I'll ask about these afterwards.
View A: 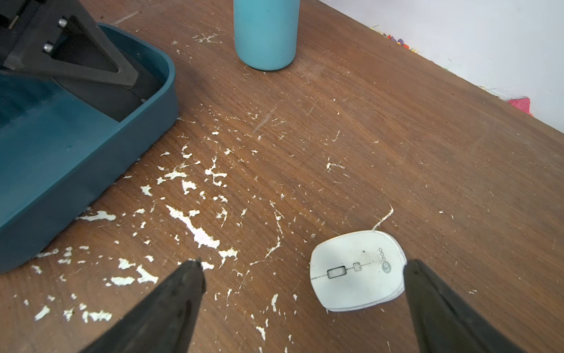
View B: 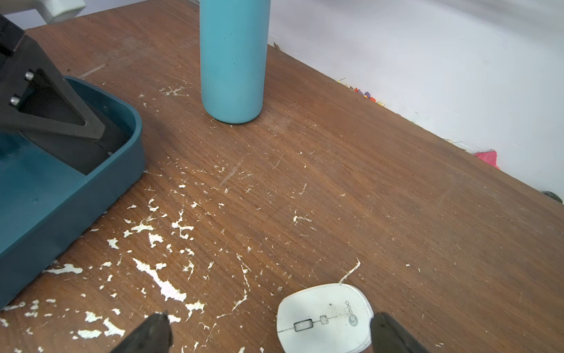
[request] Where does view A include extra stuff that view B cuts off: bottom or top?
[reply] Bottom
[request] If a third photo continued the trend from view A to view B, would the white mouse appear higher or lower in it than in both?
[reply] Lower
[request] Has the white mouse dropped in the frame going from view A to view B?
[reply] Yes
